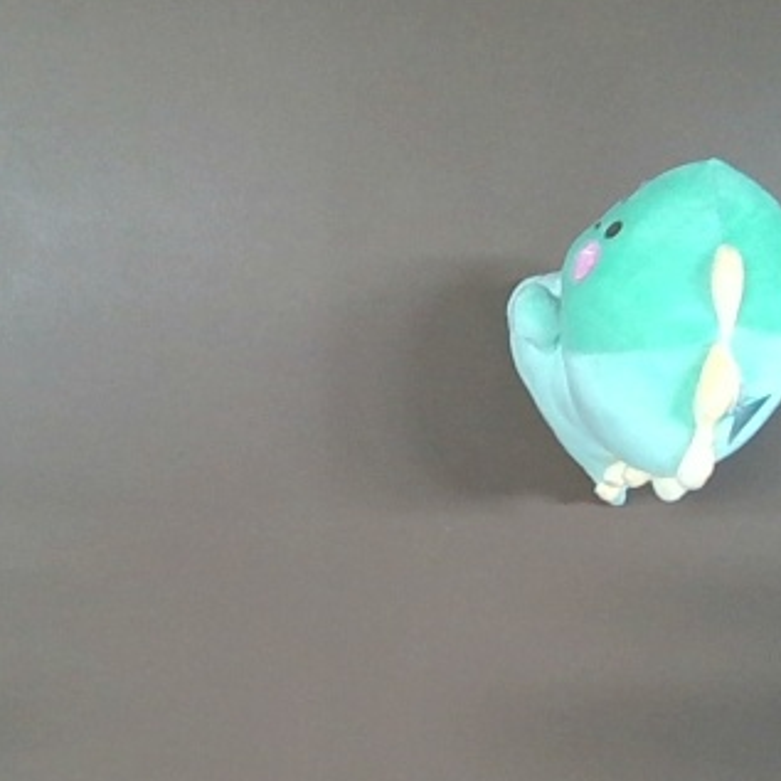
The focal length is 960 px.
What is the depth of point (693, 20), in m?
0.51
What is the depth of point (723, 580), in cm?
56.2
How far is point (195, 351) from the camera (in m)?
0.56
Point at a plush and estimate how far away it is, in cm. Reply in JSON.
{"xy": [668, 338], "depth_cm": 37.1}
